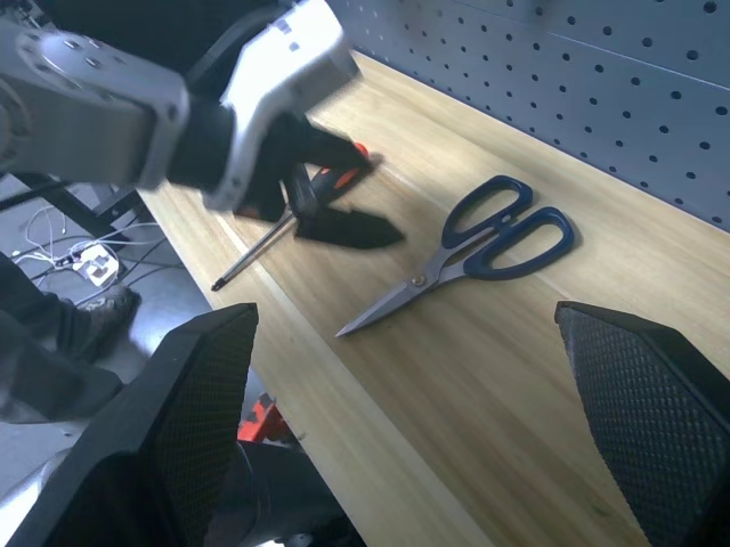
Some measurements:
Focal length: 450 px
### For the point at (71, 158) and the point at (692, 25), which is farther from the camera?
The point at (692, 25)

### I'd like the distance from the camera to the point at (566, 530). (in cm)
About 23 cm

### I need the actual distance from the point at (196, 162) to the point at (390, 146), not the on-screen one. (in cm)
About 24 cm

